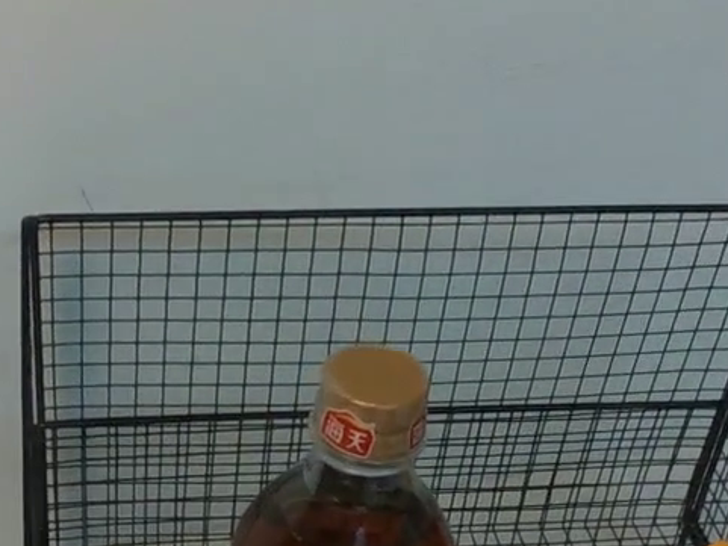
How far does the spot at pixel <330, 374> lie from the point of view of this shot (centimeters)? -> Roughly 42.7 centimeters.
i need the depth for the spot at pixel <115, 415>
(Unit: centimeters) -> It's roughly 68.4 centimeters from the lens.
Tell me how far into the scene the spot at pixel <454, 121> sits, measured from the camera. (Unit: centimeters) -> Looks like 66.3 centimeters.
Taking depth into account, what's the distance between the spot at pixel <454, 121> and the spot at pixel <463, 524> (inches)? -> Around 10.2 inches, point to point.
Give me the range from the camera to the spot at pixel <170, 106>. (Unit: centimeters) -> The camera is 59.5 centimeters from the spot at pixel <170, 106>.
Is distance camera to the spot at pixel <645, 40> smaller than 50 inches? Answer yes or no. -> Yes
